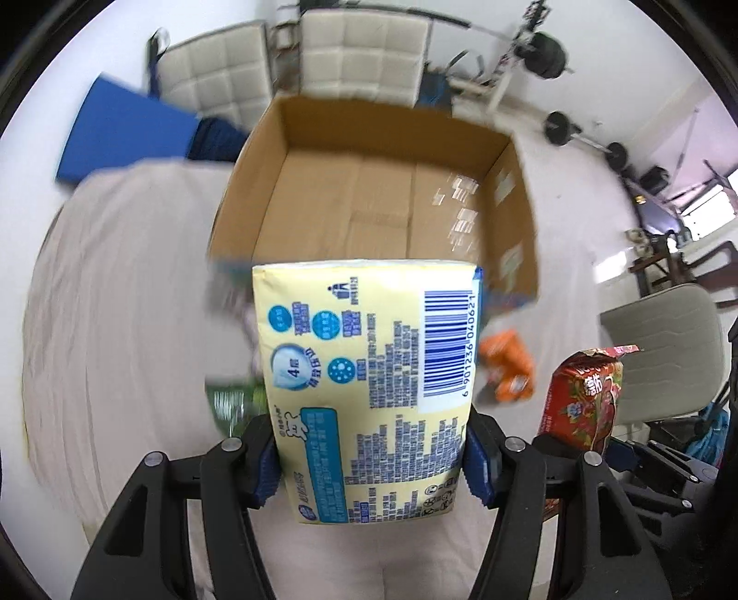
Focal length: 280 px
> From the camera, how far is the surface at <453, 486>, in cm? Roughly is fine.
9 centimetres.
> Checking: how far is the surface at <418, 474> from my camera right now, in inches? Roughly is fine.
3 inches.
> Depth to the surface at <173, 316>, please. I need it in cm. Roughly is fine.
28 centimetres.
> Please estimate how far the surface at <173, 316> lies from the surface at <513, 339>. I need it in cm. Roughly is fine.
40 centimetres.
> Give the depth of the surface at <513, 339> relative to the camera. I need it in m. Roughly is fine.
0.30 metres.
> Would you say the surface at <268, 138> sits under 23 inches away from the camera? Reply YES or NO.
YES.
